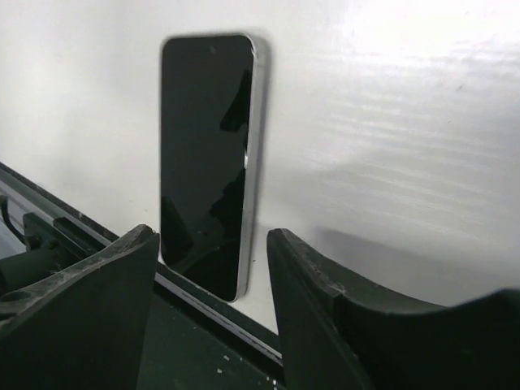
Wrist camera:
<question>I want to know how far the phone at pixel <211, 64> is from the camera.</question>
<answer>about 18.1 cm</answer>
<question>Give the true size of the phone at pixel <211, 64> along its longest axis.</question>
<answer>about 14.5 cm</answer>
